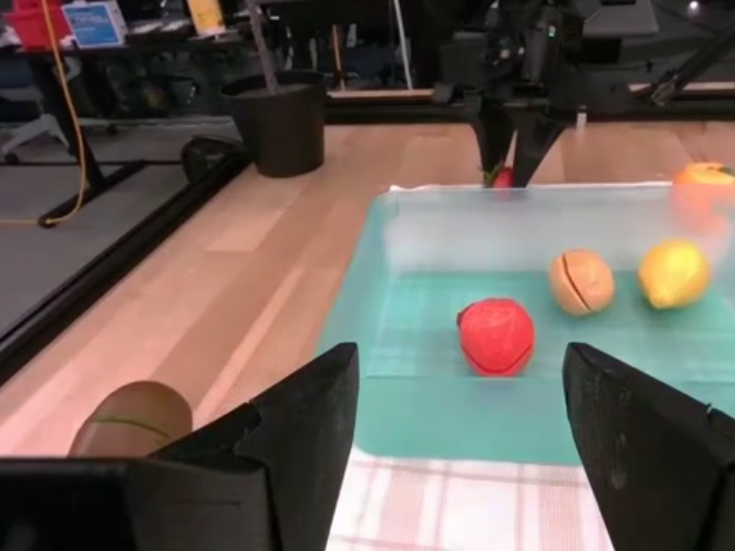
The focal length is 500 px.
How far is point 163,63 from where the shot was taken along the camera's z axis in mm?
3514

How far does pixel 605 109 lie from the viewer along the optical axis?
14.83 inches

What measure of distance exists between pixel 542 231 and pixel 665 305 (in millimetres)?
100

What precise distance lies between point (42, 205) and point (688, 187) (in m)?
2.948

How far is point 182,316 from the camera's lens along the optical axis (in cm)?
39.4

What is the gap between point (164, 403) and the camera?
0.868 feet

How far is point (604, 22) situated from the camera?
88.6 cm

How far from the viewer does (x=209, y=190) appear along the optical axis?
0.573m

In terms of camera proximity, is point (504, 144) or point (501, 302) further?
point (504, 144)

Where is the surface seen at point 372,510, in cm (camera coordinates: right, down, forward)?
(0.3, 11.3, 23.7)

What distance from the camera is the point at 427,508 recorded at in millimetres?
233

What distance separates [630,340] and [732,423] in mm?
267

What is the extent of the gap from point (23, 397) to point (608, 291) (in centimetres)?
38.1

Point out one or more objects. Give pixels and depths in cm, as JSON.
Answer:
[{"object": "red fruit", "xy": [495, 332], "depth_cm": 26.6}, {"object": "lemon", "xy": [672, 274], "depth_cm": 29.4}]

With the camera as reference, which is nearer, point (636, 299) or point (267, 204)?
point (636, 299)

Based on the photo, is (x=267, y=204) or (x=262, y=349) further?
(x=267, y=204)

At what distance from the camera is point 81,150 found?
2.315 m

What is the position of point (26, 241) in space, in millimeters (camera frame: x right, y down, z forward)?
(-1488, -150, 2331)
